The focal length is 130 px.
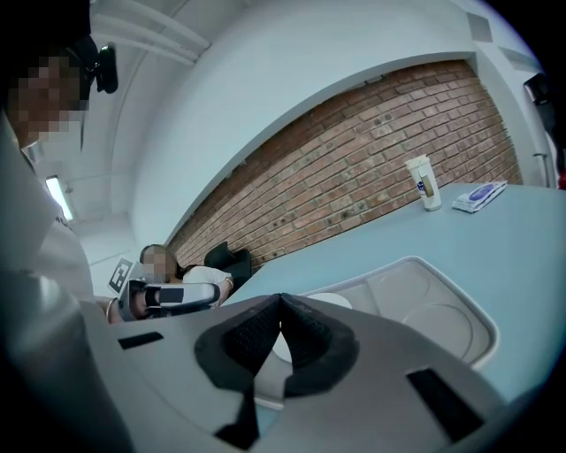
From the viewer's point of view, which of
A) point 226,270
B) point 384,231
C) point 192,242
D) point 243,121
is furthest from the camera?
point 192,242

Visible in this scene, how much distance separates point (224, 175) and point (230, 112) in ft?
1.321

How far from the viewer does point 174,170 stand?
3.050 feet

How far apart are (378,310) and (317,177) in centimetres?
66.0

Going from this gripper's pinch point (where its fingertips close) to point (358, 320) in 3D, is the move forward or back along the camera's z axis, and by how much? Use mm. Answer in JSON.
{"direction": "back", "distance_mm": 48}

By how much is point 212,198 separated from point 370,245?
43.55 inches

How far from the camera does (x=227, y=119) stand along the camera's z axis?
63.9 cm

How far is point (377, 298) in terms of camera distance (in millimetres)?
183

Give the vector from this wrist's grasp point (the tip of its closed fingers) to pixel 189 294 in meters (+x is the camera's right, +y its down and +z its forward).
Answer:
(-0.113, 0.030, 0.036)

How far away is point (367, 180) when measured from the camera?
1.912ft

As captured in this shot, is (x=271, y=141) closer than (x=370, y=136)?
No

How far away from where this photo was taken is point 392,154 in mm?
498

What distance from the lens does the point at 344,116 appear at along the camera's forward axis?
1.754 ft

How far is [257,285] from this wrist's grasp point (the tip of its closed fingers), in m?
0.515

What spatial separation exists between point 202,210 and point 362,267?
1236mm

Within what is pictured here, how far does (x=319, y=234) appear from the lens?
748 mm

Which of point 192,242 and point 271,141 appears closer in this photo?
point 271,141

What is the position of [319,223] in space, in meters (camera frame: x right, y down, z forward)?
(0.210, -0.039, 0.732)

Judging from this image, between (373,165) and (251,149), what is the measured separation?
2.186 feet

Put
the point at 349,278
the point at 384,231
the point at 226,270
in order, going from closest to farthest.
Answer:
the point at 349,278
the point at 384,231
the point at 226,270

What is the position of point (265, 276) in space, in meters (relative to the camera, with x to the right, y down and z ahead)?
(-0.082, 0.230, 0.640)

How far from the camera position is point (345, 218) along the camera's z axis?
67.2 cm

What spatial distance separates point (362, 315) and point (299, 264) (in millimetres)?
530

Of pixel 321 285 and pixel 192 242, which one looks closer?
pixel 321 285

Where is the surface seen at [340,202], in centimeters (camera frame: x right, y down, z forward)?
(30.9, -14.8, 66.1)

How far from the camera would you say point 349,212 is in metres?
0.655

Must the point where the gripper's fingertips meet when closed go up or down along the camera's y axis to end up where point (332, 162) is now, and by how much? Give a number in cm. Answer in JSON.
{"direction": "up", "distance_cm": 40.7}
